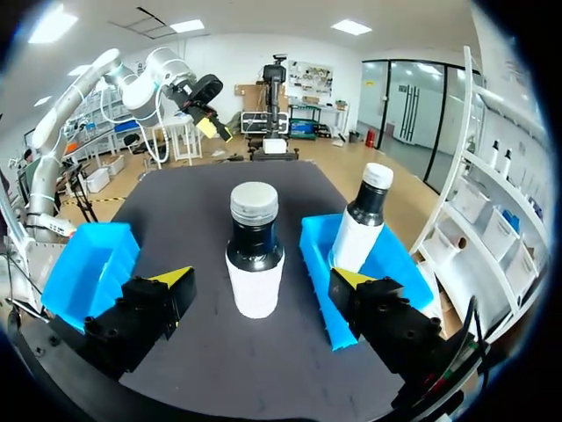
Give me the depth of point (x=232, y=82). (in cm) A rough figure will do. Tell me briefly.
About 330cm.
Give me the depth of point (x=310, y=262). (in cm) A rough figure will do. Tell me briefly.
About 30cm.
Give me the depth of point (x=296, y=269). (in cm) A rough figure will do. Tell me briefly.
About 32cm.
Give me the depth of point (x=179, y=80). (in cm) A rough figure will do. Tell me briefly.
About 33cm.
Give me the depth of point (x=378, y=67). (in cm) A rough figure will do. Tell me briefly.
About 284cm.
Give me the depth of point (x=219, y=104). (in cm) A rough figure will do. Tell me briefly.
About 353cm.
How far off is point (x=407, y=294) from whoever took this picture? (in cm) A rough figure will do. Tell me briefly.
Estimated at 23cm.
